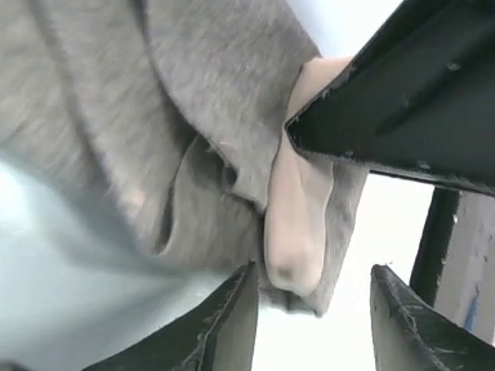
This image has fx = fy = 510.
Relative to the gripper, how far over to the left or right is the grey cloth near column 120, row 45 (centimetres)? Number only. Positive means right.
-4.2
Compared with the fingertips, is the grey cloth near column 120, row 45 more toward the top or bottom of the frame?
top
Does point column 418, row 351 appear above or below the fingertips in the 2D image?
below
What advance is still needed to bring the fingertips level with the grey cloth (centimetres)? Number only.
2.0
